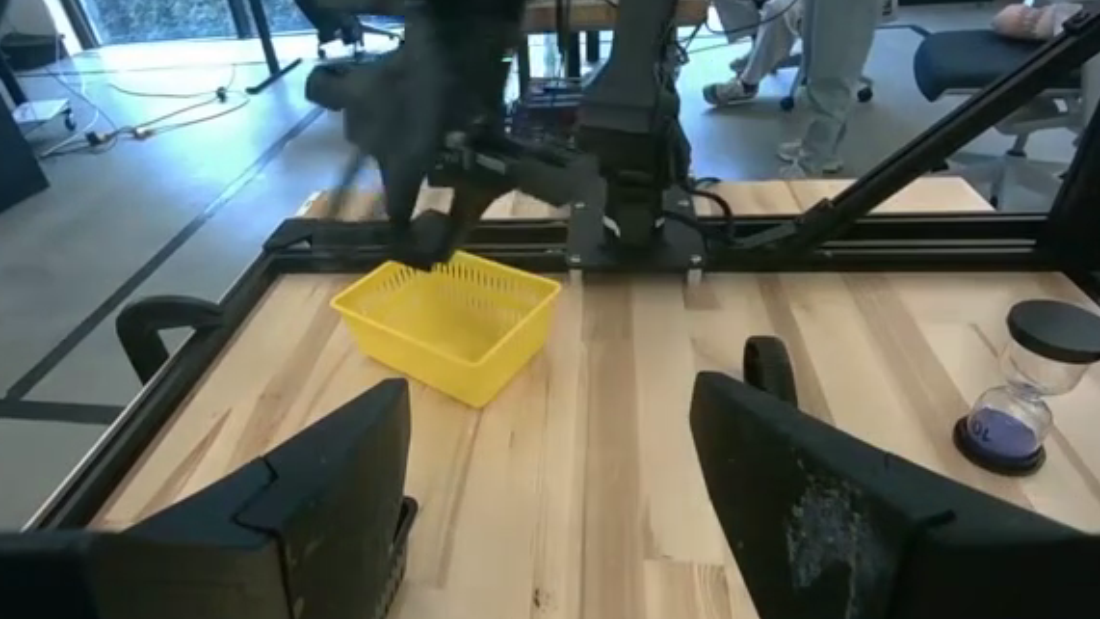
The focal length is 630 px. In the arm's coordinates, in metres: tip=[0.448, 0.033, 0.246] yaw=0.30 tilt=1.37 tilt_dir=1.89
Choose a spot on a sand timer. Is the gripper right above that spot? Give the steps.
Sand timer: pixel (1060, 342)
Where the gripper would land: below the image
Gap right in the image ~ 0.270 m
Gap up in the image ~ 0.180 m
Image right, in the arm's axes = (cos(yaw), sin(yaw)) = (cos(0.30), sin(0.30)) = (0.955, 0.296)
Image up, in the arm's axes = (-sin(yaw), cos(yaw)) = (-0.296, 0.955)
Move = gap right * image right + gap up * image up = 0.270 * (0.955, 0.296) + 0.180 * (-0.296, 0.955) = (0.205, 0.252) m
Goal = tip + move = (0.448, 0.033) + (0.205, 0.252) = (0.653, 0.285) m
Length of the move = sqrt(0.205**2 + 0.252**2) = 0.325 m
Lined up (within 0.02 m)? 0.325 >= 0.02, so no
